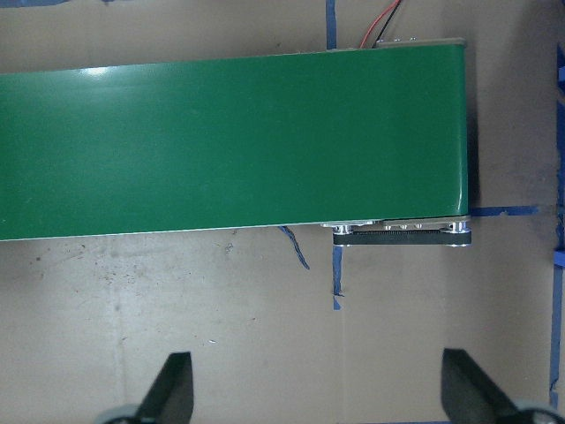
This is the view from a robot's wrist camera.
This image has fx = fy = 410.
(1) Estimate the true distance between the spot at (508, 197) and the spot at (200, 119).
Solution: Around 12.9in
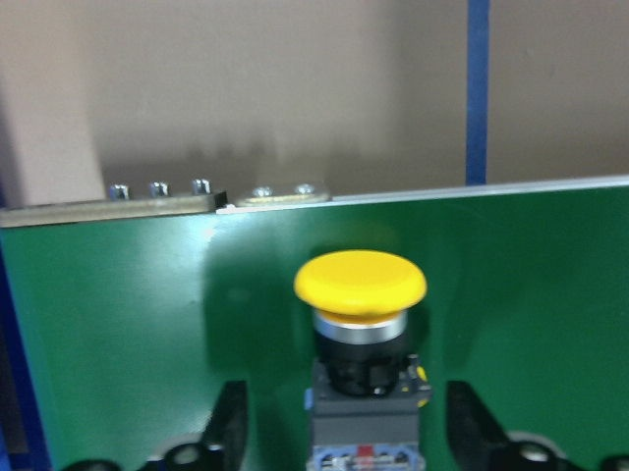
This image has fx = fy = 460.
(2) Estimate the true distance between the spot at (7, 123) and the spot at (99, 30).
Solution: Around 2.5in
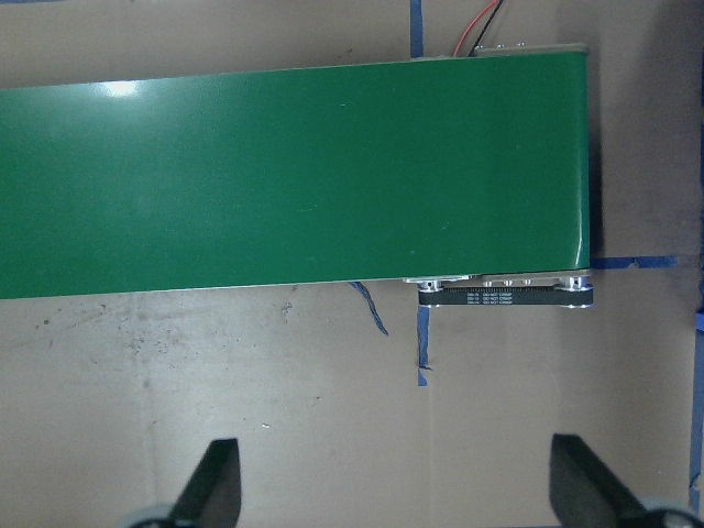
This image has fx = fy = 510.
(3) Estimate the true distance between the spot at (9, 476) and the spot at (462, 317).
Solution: Around 17.2in
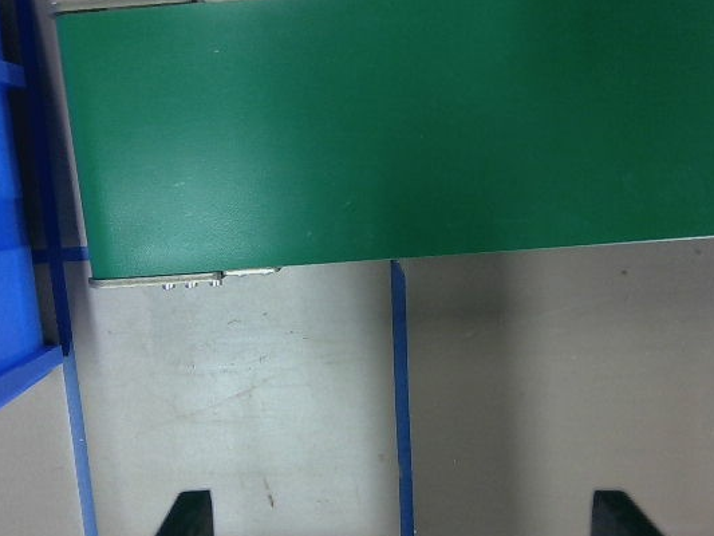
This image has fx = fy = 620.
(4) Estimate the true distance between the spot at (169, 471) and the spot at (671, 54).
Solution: Around 17.0in
